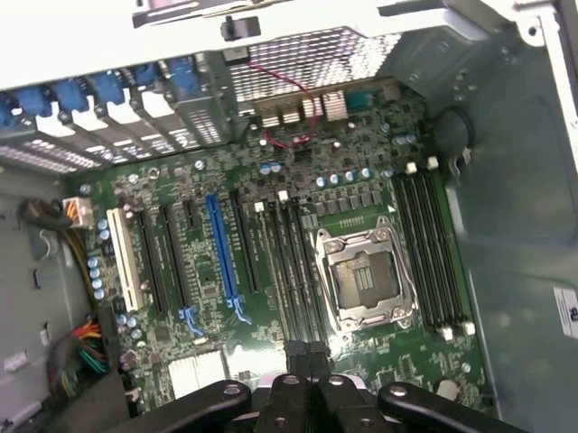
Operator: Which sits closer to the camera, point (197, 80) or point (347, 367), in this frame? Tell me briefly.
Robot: It's point (197, 80).
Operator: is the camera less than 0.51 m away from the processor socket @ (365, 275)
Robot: yep
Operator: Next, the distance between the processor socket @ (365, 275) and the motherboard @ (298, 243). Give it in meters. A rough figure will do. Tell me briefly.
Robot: Close to 0.07 m.
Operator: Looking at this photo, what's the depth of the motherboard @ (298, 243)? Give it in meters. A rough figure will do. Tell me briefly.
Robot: 0.32 m or so.
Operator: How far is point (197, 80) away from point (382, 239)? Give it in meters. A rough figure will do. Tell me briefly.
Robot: Approximately 0.20 m.
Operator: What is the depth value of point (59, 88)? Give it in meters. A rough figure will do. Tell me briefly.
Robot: Roughly 0.19 m from the viewpoint.
